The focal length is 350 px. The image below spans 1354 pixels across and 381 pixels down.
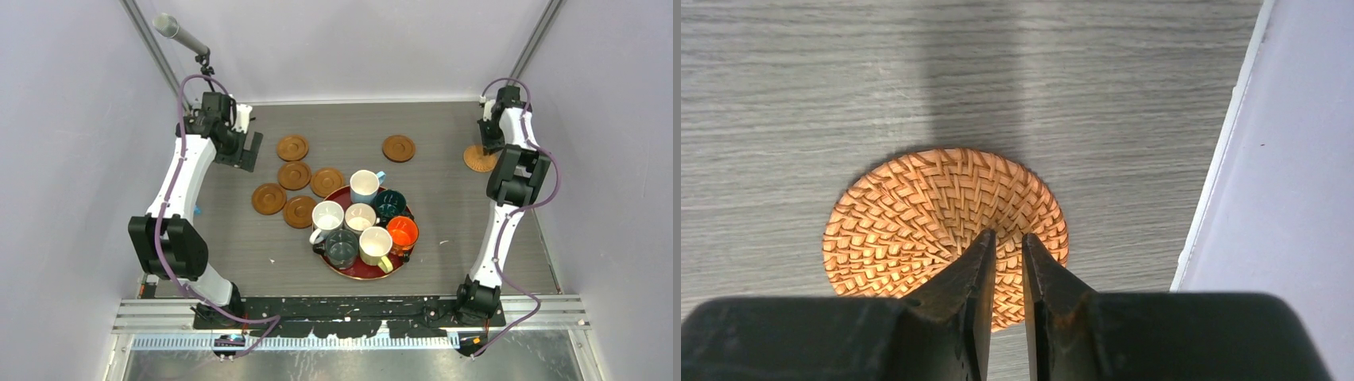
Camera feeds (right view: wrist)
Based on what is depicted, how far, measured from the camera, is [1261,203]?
17.2 cm

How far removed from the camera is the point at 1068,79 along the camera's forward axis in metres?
0.127

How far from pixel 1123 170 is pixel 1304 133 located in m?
0.079

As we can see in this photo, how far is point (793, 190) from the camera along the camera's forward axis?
132 mm

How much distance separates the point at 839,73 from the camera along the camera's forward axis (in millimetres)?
115

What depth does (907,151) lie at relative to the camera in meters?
0.131

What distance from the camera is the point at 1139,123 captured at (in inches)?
5.55

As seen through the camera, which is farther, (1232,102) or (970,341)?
(1232,102)

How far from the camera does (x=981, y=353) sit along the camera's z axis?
0.296 feet

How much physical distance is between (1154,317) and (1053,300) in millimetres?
43

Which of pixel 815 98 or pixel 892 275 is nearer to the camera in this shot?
pixel 815 98

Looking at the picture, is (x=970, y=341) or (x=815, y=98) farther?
(x=815, y=98)

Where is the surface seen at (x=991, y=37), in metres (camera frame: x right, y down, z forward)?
(-0.009, -0.051, 0.116)

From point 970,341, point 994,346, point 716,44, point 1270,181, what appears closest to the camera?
point 970,341

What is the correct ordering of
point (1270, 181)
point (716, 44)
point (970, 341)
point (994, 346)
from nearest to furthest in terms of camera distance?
1. point (970, 341)
2. point (716, 44)
3. point (1270, 181)
4. point (994, 346)

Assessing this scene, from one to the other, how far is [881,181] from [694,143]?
2.47 inches

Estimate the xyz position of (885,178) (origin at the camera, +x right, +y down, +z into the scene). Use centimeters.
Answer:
(-5.0, -0.5, 13.1)

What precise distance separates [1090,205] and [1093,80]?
0.056m

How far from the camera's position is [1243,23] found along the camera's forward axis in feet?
0.419

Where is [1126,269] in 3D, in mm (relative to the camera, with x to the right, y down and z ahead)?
(57, 41, 181)

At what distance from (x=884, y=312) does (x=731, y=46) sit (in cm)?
11.9

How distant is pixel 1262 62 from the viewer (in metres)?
0.150
